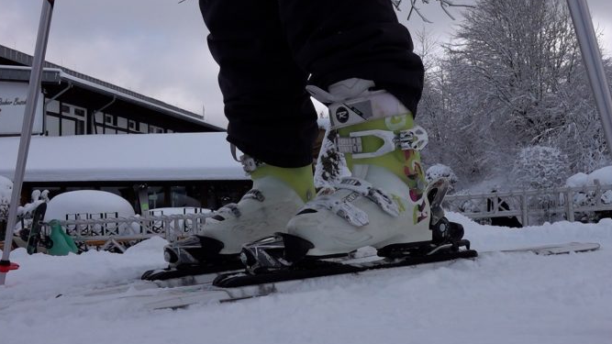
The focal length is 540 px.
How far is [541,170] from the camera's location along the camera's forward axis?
1273 centimetres

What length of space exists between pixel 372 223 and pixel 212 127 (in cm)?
2495

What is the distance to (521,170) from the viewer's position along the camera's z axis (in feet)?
43.5

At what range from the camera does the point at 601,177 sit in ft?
35.4

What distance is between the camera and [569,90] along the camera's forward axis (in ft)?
46.8

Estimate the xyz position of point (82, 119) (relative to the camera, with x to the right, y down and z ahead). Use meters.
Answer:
(-7.53, -1.76, 18.46)

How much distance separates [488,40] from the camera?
15177 millimetres

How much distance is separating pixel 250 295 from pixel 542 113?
49.5ft

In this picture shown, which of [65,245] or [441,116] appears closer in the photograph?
[65,245]

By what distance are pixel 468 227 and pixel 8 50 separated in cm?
2017

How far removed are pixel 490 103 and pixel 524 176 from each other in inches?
110

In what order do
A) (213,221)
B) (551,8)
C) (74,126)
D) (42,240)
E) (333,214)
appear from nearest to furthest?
(333,214)
(213,221)
(42,240)
(551,8)
(74,126)

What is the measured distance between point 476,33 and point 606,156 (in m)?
4.96

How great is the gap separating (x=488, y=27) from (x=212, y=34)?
14872 mm

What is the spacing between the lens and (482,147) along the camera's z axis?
16.6 m

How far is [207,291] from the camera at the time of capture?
1.18 metres

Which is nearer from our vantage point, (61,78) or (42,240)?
(42,240)

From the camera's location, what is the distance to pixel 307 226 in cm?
131

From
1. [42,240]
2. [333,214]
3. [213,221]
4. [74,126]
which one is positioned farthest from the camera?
[74,126]

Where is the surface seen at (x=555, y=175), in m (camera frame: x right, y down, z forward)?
(5.98, 0.09, 12.70)

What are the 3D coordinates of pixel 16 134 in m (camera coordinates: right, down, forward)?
(-8.67, -1.12, 16.45)

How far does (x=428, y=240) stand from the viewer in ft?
5.00

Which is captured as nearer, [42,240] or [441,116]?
[42,240]
